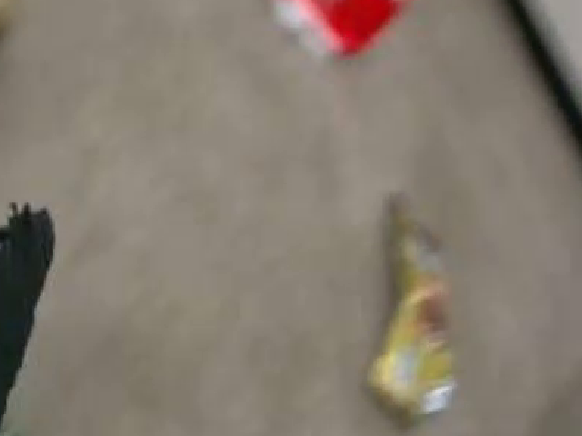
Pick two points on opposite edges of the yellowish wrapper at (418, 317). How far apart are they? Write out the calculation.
Actual span: about 19.1 cm
Edge pixels: (407, 420), (429, 231)
Span in pixels = sqrt((429 - 407)^2 + (420 - 231)^2) = 190 px
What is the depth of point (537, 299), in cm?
87.6
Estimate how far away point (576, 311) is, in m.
0.94
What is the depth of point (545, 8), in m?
1.21
